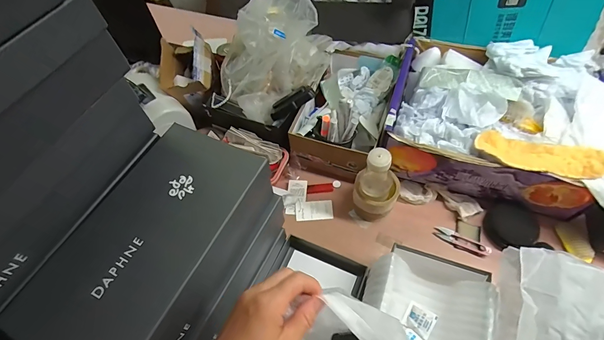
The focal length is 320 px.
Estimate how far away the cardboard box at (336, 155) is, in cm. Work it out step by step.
Edge pixels: (367, 54), (309, 170)
Physical size ≈ 30.7 cm
Size in pixels = √((367 - 309)² + (170 - 54)²) = 130 px
Depth = focal length · physical size / size in pixels = 320 · 30.7 / 130 = 75.6 cm
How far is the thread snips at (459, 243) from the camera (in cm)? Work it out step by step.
Edge pixels: (433, 229), (490, 254)
Physical size ≈ 12.4 cm
Size in pixels = √((490 - 433)² + (254 - 229)²) = 62 px
Depth = focal length · physical size / size in pixels = 320 · 12.4 / 62 = 64.0 cm
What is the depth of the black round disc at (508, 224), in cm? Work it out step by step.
Edge pixels: (482, 224), (539, 224)
Physical size ≈ 11.3 cm
Size in pixels = 539 - 482 = 57 px
Depth = focal length · physical size / size in pixels = 320 · 11.3 / 57 = 63.4 cm
